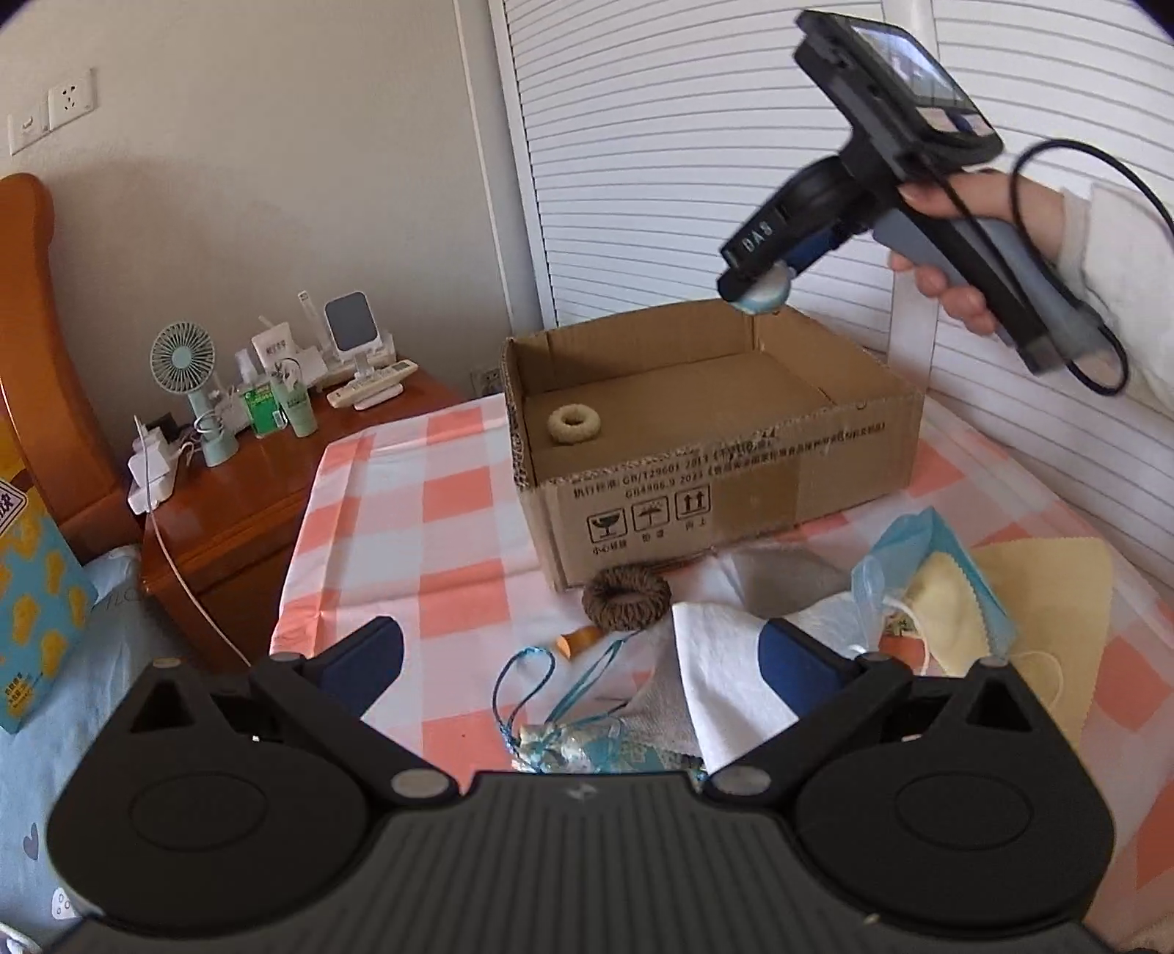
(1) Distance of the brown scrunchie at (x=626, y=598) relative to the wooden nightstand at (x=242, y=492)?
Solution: approximately 53.1cm
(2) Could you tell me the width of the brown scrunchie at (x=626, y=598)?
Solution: approximately 4.9cm
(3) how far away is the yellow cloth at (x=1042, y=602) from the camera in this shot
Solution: approximately 22.1cm
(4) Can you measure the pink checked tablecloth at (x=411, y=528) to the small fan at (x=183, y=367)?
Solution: approximately 51.6cm
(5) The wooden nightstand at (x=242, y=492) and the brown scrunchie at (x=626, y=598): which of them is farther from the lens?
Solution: the wooden nightstand
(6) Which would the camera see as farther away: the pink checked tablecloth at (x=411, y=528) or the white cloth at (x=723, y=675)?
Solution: the pink checked tablecloth
